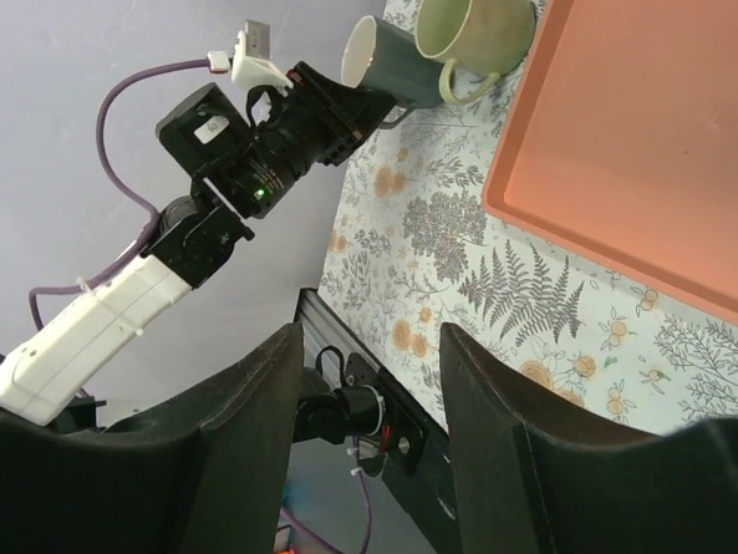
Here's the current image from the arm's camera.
In the camera frame (x right, y down, z forward), what are the coordinates of the mug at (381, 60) if the origin is placed at the point where the gripper's fingertips meet? Use metres. (0.008, -0.236, 0.359)
